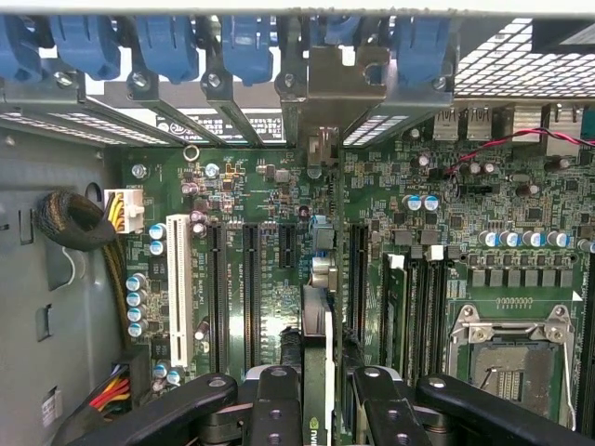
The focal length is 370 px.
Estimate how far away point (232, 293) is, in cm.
21.5
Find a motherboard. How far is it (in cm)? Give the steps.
Position in the image: (463, 281)
Opposite edges: (126, 241), (587, 287)
Size in the image = √((587 − 126)² + (287 − 241)²) = 463 px
Real size ≈ 27.5 cm
Distance from the camera = focal length × real size ÷ size in the image = 370 × 27.5 ÷ 463 = 22.0 cm
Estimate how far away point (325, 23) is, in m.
0.087
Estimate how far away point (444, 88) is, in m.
0.100
